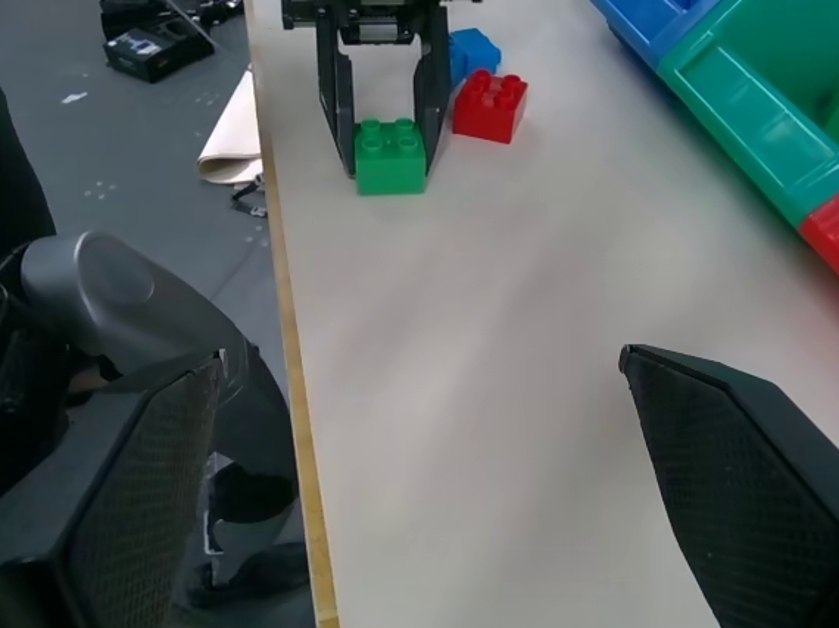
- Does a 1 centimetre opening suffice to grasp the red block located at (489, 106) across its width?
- no
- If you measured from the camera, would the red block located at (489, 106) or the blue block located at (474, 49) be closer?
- the red block
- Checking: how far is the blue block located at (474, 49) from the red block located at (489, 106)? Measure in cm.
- 6.6 centimetres
